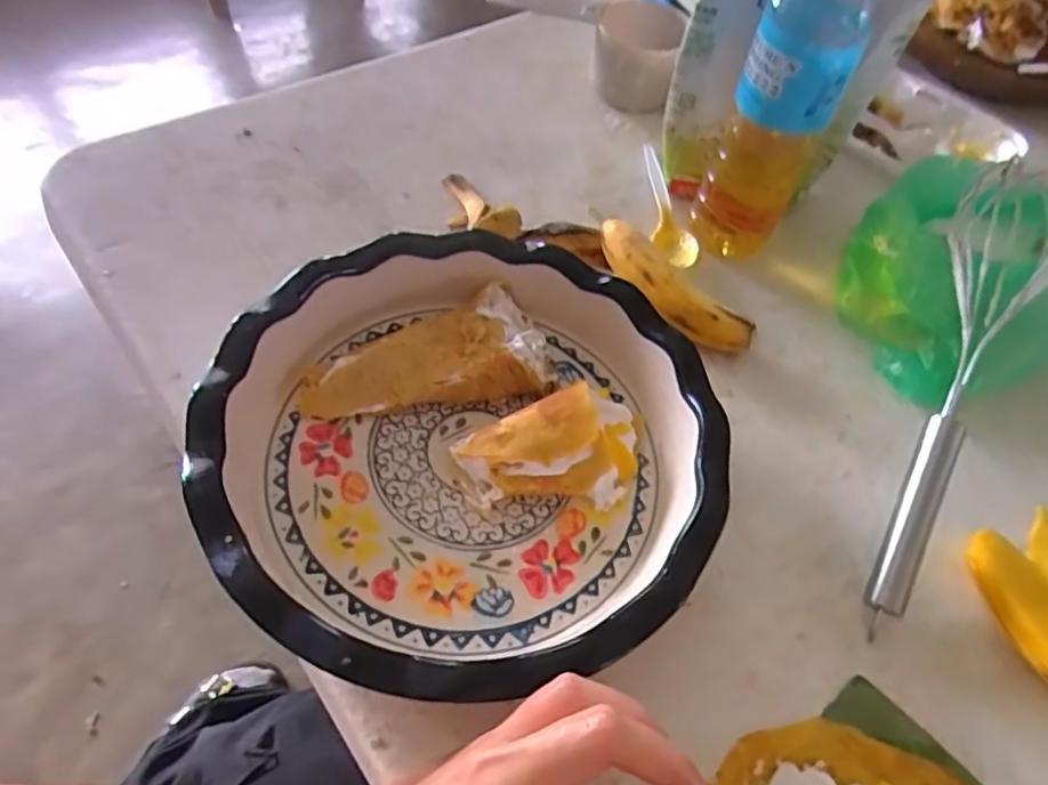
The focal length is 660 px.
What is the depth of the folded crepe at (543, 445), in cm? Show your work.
Edge pixels: (451, 447), (635, 447)
Real size across the view: about 9.7 cm
Size in the image = 635 - 451 = 184 px
Depth = focal length * real size / size in the image = 660 * 9.7 / 184 = 34.8 cm
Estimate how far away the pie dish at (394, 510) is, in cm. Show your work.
Edge pixels: (182, 465), (729, 465)
Real size across the view: about 28.1 cm
Size in the image = 729 - 182 = 547 px
Depth = focal length * real size / size in the image = 660 * 28.1 / 547 = 33.9 cm
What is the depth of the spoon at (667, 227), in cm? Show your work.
Edge pixels: (643, 146), (696, 261)
Real size across the view: about 9.4 cm
Size in the image = sqrt((696 - 643)^2 + (261 - 146)^2) = 127 px
Depth = focal length * real size / size in the image = 660 * 9.4 / 127 = 48.9 cm
